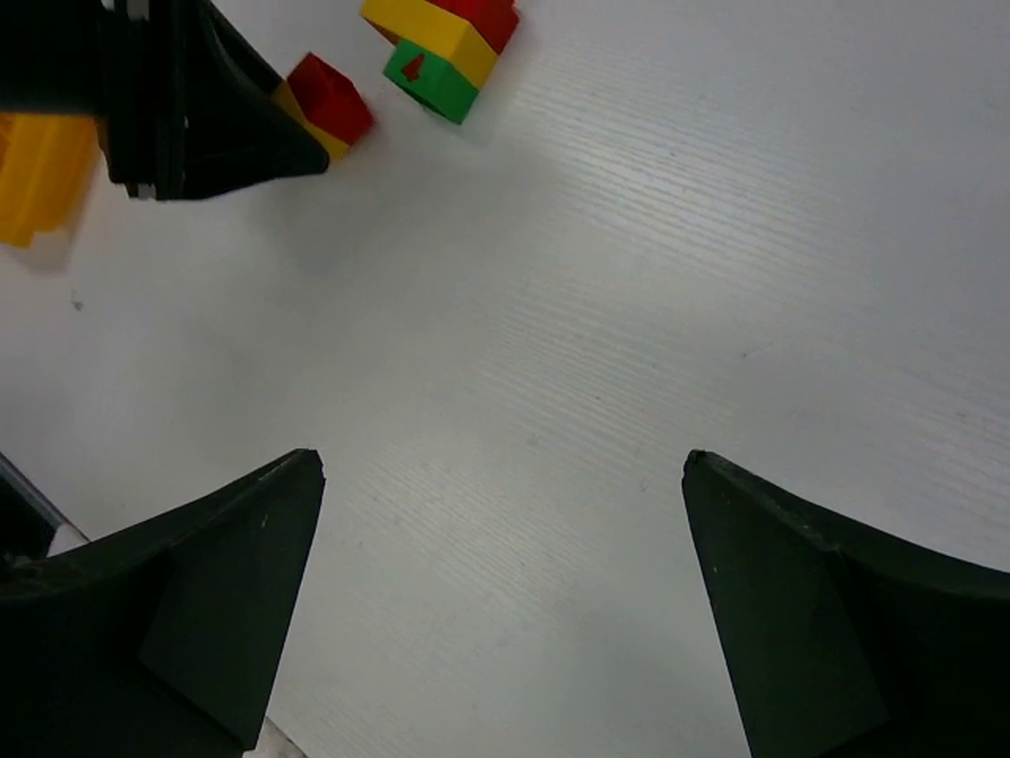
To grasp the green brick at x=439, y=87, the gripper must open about 0.021 meters.
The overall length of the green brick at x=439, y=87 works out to 0.042 meters.
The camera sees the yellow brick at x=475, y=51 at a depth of 0.288 meters.
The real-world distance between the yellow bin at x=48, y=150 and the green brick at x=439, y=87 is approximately 0.306 meters.
